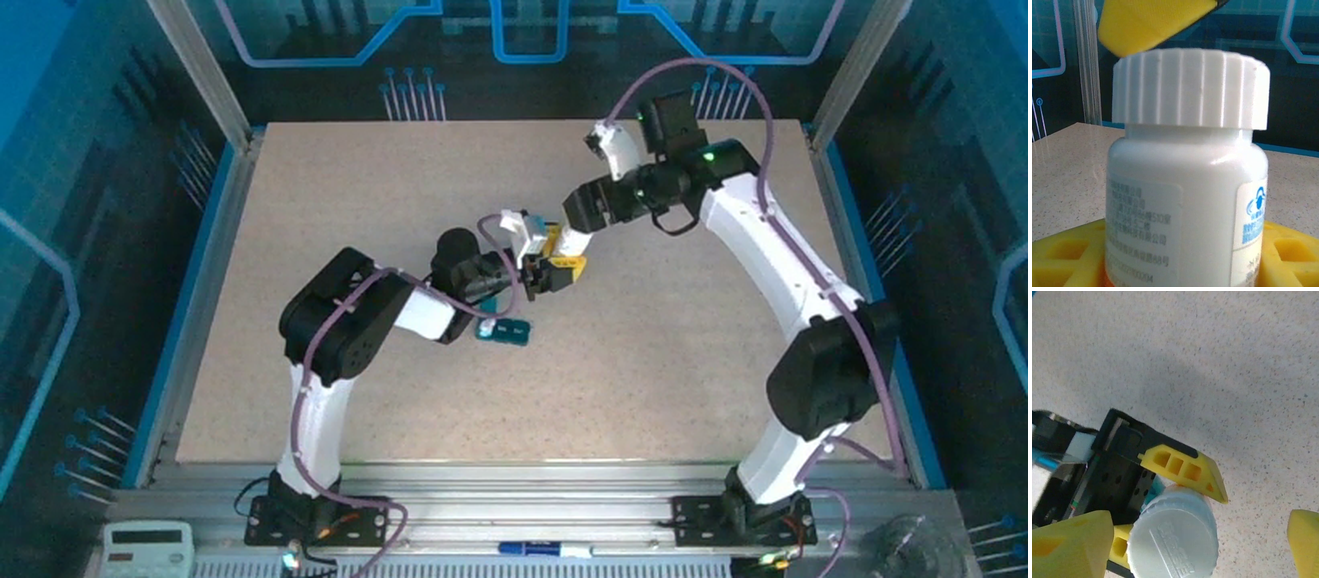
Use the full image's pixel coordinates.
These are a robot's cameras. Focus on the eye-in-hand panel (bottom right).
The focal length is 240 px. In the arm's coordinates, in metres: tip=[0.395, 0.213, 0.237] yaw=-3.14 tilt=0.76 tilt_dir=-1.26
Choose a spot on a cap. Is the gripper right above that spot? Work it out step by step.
Cap: at (1173, 538)
Where the gripper would land: (1209, 518)
Error right in the picture ~ -0.016 m
Error up in the picture ~ -0.008 m
Picture right, in the arm's axes = (cos(yaw), sin(yaw)) = (cos(-3.14), sin(-3.14)) = (-1.000, -0.002)
Picture up, in the arm's axes = (-sin(yaw), cos(yaw)) = (0.002, -1.000)
Move = error right * picture right + error up * picture up = -0.016 * (-1.000, -0.002) + (-0.008) * (0.002, -1.000) = (0.016, 0.008) m
New position = tip + move = (0.395, 0.213) + (0.016, 0.008) = (0.411, 0.221) m
Length of the move = sqrt(0.016**2 + 0.008**2) = 0.018 m
Lined up (within 0.02 m)? 0.018 < 0.02, so yes
